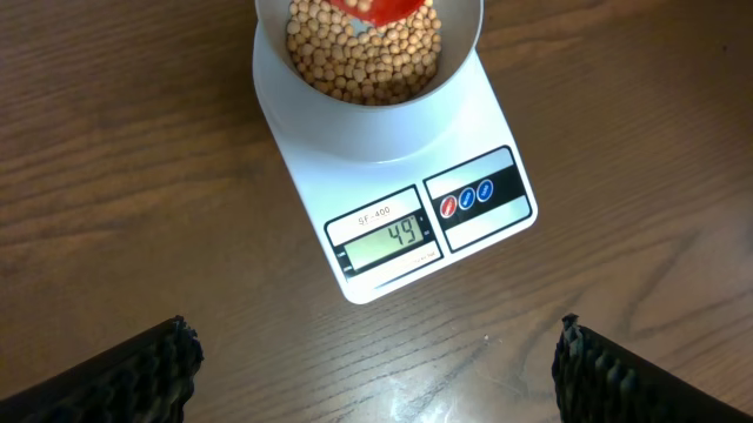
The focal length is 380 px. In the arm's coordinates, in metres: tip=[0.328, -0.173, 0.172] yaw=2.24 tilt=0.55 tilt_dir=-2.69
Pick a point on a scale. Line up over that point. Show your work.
Scale: pixel (417, 194)
Going straight down, the gripper lands at: (345, 282)
Error right in the image ≈ 0.048 m
Error up in the image ≈ 0.059 m
Image right, in the arm's axes = (cos(yaw), sin(yaw)) = (cos(2.24), sin(2.24)) = (-0.620, 0.784)
Image up, in the arm's axes = (-sin(yaw), cos(yaw)) = (-0.784, -0.620)
Move = error right · image right + error up · image up = 0.048 · (-0.620, 0.784) + 0.059 · (-0.784, -0.620) = (-0.076, 0.001) m
Goal = tip + move = (0.328, -0.173) + (-0.076, 0.001) = (0.252, -0.172) m
Distance to move = √((-0.076)² + 0.001²) = 0.076 m
Lined up before the move (within 0.02 m)? 0.076 ≥ 0.02, so no
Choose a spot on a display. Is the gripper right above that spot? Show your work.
Display: pixel (398, 235)
Going straight down, the gripper lands at: (345, 282)
Error right in the image ≈ 0.036 m
Error up in the image ≈ 0.031 m
Image right, in the arm's axes = (cos(yaw), sin(yaw)) = (cos(2.24), sin(2.24)) = (-0.620, 0.784)
Image up, in the arm's axes = (-sin(yaw), cos(yaw)) = (-0.784, -0.620)
Move = error right · image right + error up · image up = 0.036 · (-0.620, 0.784) + 0.031 · (-0.784, -0.620) = (-0.047, 0.009) m
Goal = tip + move = (0.328, -0.173) + (-0.047, 0.009) = (0.281, -0.164) m
Distance to move = √((-0.047)² + 0.009²) = 0.048 m
Lined up (within 0.02 m)? 0.048 ≥ 0.02, so no
